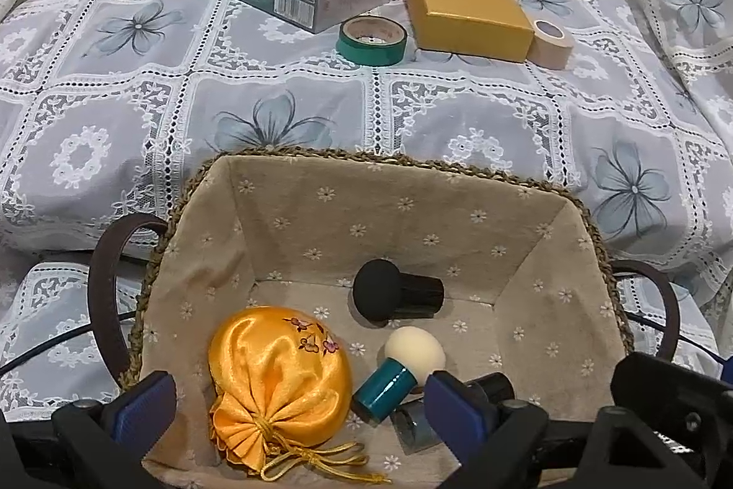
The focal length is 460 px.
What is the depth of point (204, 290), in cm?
23.8
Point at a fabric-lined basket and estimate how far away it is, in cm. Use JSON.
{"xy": [279, 228], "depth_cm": 28.1}
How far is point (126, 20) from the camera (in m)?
0.324
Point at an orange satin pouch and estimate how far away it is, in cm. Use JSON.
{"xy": [279, 371], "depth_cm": 22.3}
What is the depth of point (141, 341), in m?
0.186
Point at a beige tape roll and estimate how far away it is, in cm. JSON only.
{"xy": [552, 46], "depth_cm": 29.1}
